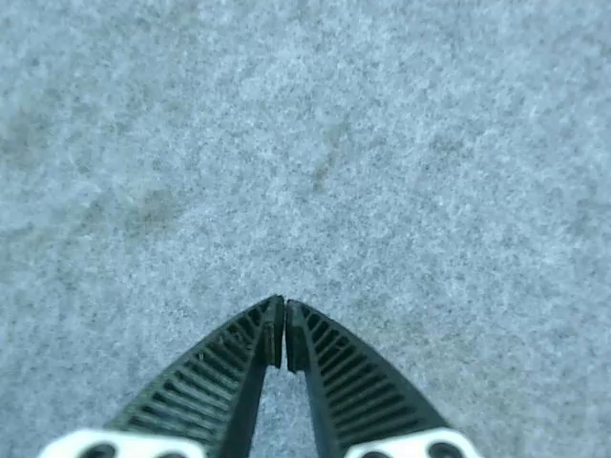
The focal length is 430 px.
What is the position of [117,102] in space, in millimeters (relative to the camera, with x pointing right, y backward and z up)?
(-70, -153, 45)

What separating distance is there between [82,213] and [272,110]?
74 millimetres

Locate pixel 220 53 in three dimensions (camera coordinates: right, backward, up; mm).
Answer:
(-34, -153, 62)

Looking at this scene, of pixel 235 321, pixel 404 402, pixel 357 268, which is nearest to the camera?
pixel 404 402

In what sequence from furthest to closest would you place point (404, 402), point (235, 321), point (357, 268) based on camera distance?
point (357, 268) > point (235, 321) > point (404, 402)

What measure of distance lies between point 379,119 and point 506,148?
0.042 meters

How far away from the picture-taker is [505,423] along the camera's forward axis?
12.8 centimetres

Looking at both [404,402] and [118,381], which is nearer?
[404,402]

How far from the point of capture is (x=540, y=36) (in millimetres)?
146

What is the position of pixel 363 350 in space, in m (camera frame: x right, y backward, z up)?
(0.011, -0.102, -0.029)

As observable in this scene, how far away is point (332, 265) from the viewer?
139 mm

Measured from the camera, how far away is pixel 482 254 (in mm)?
136

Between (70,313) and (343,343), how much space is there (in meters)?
0.095

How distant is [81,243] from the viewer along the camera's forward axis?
0.146 m

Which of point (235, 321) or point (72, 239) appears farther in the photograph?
point (72, 239)

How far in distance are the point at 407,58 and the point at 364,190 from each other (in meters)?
0.049

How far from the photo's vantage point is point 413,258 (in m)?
0.137

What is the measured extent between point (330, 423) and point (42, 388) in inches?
4.31

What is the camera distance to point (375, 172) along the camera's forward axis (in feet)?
0.468

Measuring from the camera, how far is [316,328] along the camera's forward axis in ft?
0.367

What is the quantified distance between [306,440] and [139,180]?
0.101 metres

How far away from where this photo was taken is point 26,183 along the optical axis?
5.93 inches

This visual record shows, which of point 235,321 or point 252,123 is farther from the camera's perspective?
point 252,123
